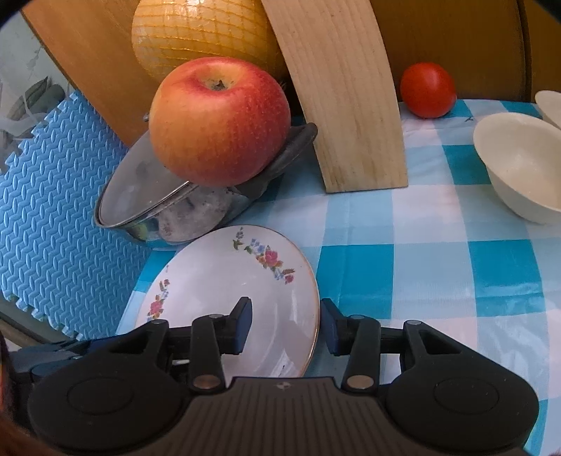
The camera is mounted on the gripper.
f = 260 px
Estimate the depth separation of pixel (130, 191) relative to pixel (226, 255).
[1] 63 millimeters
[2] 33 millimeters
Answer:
[1]
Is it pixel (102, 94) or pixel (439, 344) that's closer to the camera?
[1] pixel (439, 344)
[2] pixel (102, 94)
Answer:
[1]
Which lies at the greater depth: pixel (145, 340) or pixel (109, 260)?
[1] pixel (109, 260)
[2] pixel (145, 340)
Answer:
[1]
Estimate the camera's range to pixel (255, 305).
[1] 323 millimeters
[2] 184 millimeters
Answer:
[2]
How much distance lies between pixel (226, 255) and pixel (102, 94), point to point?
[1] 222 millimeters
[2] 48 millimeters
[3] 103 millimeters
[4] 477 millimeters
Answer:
[4]
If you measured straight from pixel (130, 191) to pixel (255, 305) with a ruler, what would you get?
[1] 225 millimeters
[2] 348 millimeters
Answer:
[1]
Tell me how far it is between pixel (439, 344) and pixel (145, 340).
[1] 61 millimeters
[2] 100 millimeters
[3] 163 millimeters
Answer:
[2]
